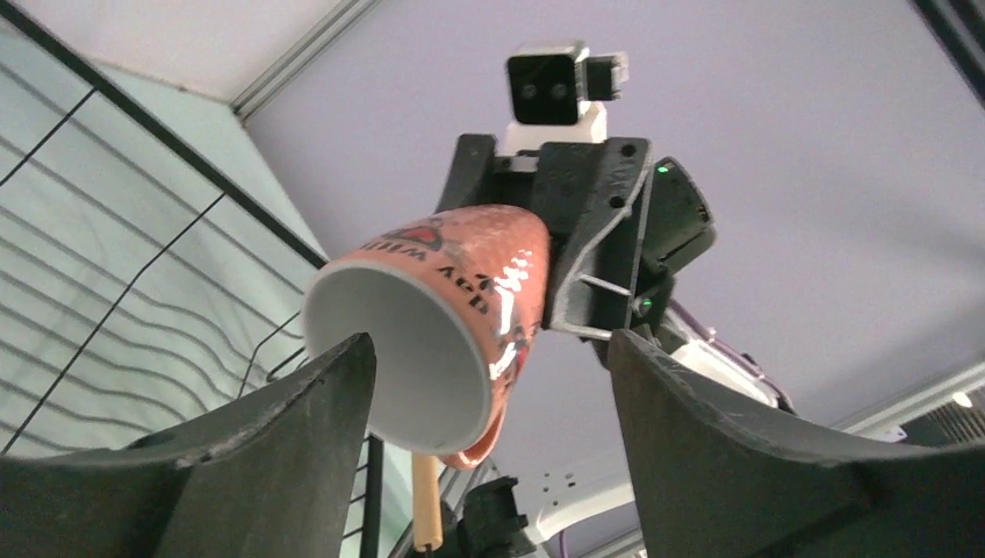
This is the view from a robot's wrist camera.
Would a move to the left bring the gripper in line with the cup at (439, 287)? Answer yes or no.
yes
